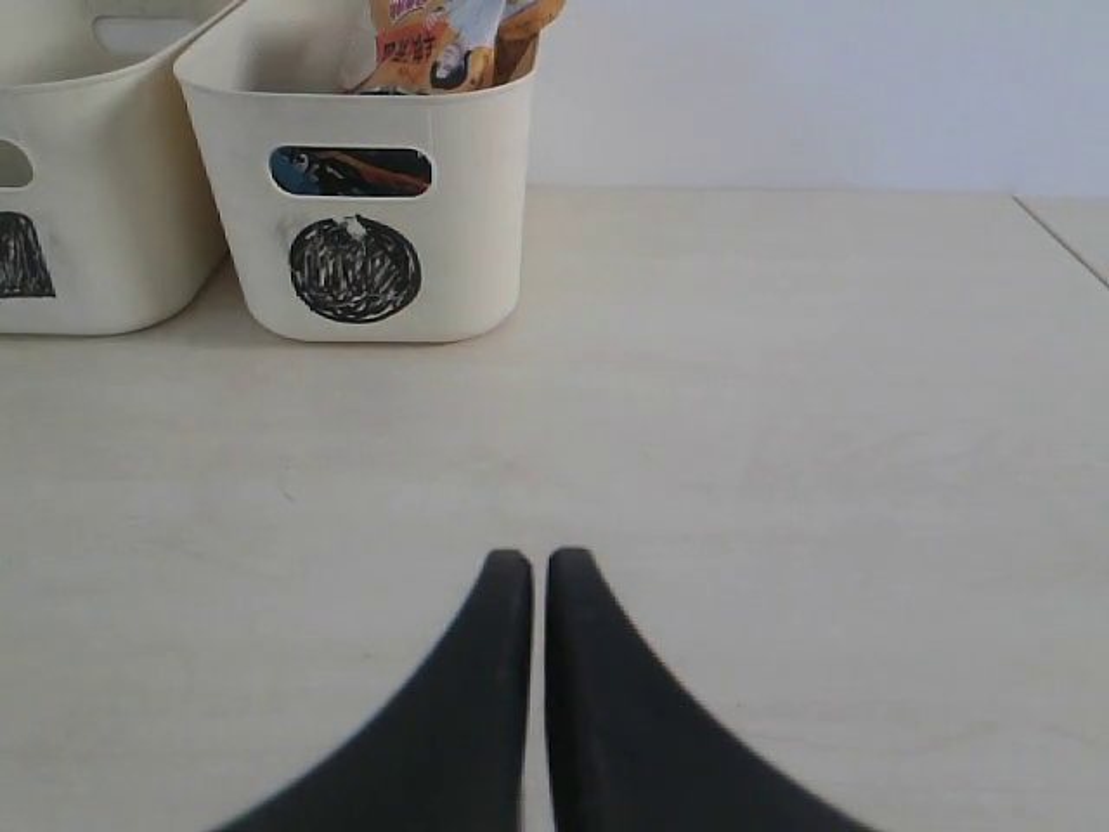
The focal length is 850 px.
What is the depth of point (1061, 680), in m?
0.310
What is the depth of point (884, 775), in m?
0.279
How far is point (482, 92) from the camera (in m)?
0.392
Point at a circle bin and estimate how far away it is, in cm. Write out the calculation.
Location: (343, 267)
Edges: (209, 168), (526, 173)
Size in pixels = sqrt((526 - 209)^2 + (173 - 168)^2) = 317 px
Actual size: about 15.7 cm
Distance = focal length * actual size / size in pixels = 850 * 15.7 / 317 = 42.1 cm
